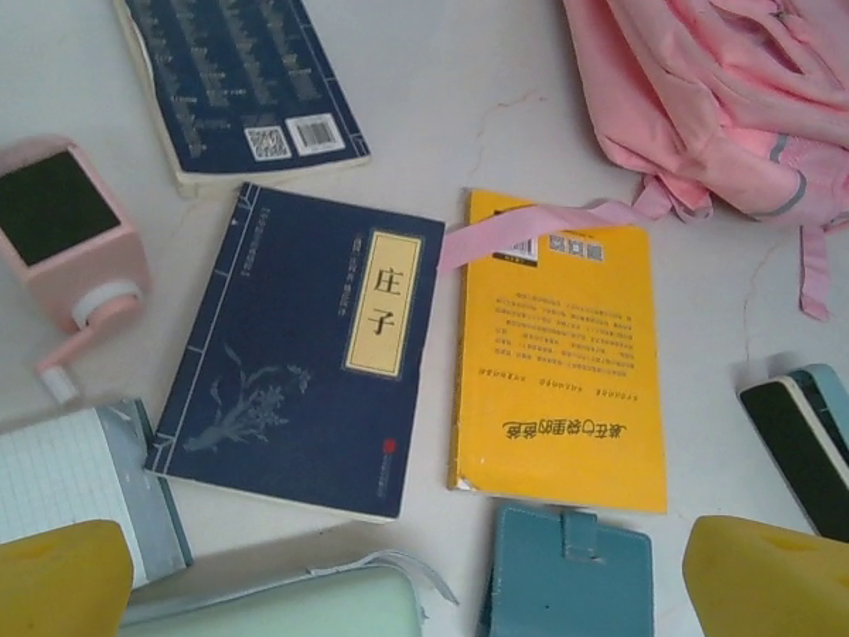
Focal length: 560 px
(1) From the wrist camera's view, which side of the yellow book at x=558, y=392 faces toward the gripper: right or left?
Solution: left
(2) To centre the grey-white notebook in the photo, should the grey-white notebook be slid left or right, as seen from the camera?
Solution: right
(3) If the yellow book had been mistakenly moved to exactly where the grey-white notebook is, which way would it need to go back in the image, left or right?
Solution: right
